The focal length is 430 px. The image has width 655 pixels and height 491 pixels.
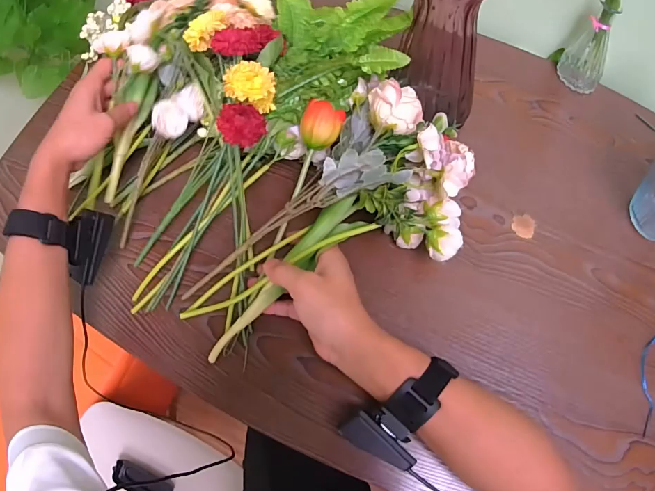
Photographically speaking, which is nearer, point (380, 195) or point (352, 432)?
point (352, 432)

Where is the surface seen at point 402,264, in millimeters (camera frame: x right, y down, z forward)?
(75, 19, 424)

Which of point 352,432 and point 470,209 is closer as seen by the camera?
point 352,432

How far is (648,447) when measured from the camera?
32.6 cm

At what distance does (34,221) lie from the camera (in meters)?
0.30

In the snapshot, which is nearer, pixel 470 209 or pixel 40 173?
pixel 40 173

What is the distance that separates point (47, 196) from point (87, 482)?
0.23 meters

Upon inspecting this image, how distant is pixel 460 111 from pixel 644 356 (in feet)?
1.13

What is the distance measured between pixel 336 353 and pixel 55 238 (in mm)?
256

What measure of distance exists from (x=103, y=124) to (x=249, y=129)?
14.4 centimetres

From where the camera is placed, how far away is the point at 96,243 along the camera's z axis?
1.158 ft

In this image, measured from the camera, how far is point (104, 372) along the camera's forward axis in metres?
0.71

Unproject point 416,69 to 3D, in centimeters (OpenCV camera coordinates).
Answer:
(9.0, -17.3, 39.3)

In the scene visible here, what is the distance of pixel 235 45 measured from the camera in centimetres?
32.6

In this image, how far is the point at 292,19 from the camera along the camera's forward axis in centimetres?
38.3

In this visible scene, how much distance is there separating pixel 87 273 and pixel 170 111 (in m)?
0.17

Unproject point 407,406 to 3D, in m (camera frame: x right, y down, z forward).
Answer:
(0.063, 0.124, 0.311)

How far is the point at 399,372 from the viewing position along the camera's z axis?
318mm

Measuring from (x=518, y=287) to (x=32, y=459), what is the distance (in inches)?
17.68

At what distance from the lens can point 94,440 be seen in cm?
60.1

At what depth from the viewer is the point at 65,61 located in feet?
1.95
